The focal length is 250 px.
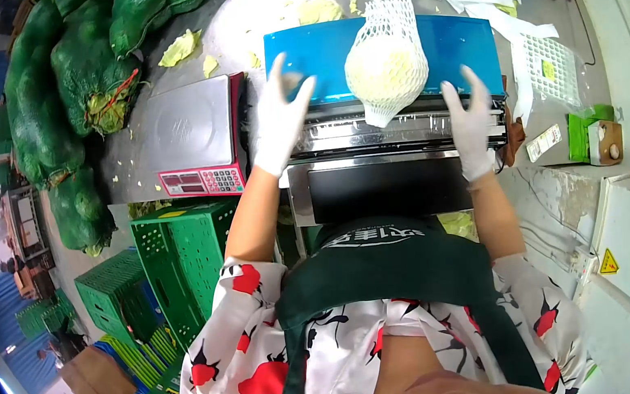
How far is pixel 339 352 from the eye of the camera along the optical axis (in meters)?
0.18

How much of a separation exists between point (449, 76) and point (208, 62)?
0.64m

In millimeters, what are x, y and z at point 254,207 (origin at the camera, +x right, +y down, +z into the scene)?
(-91, 15, 369)

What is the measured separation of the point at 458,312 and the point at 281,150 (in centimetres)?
30.4

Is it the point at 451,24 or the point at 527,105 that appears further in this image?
the point at 527,105

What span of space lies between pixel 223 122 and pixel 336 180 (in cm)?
29.8

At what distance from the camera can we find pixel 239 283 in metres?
0.28

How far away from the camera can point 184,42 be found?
0.62 meters

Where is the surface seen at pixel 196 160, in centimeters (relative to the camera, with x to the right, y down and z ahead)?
(-29.8, -8.9, 57.6)

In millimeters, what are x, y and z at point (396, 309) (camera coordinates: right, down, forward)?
(71, 101, 200)

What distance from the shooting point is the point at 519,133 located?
1.557 ft

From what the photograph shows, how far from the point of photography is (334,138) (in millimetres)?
584

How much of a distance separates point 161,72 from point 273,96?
2.037ft

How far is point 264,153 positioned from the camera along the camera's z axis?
367mm

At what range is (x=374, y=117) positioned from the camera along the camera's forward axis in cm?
39.0

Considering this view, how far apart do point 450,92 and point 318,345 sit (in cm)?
35.3

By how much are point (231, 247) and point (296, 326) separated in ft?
0.68

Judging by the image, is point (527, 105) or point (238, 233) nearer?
point (238, 233)

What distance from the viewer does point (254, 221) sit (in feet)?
1.21

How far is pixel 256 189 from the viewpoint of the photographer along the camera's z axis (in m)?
0.37
